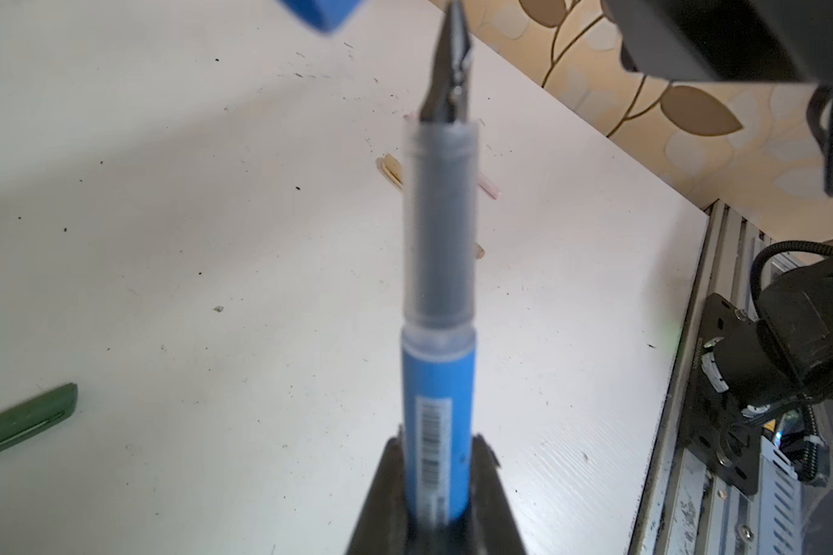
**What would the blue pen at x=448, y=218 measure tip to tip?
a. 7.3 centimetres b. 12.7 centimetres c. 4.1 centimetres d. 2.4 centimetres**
a

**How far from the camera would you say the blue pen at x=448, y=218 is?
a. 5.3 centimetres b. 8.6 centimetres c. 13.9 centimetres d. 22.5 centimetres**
a

